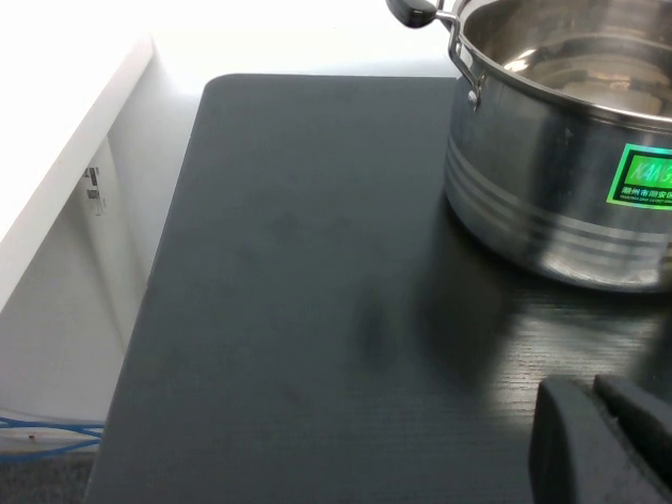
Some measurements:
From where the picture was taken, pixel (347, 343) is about 38.7 cm away.
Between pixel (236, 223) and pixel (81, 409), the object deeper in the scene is pixel (81, 409).
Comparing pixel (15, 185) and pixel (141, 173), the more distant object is pixel (141, 173).
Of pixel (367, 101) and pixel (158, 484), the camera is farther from pixel (367, 101).
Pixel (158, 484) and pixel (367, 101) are 42.1 cm apart.
